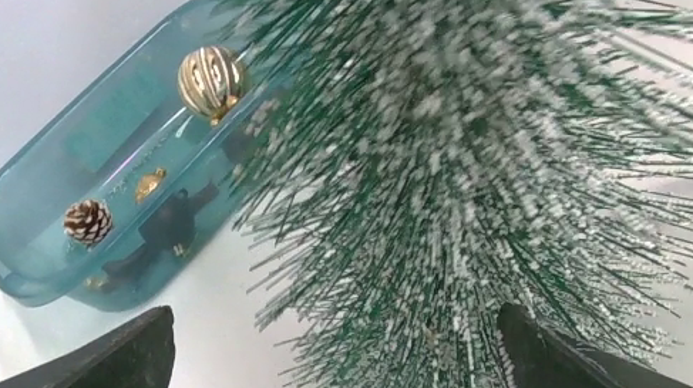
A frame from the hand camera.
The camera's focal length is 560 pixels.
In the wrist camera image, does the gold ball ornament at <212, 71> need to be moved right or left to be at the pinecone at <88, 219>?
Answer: left
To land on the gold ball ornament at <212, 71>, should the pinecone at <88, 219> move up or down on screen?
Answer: up
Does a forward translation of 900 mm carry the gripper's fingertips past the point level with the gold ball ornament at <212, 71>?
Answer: yes
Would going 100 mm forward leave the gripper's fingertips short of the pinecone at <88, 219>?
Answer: yes
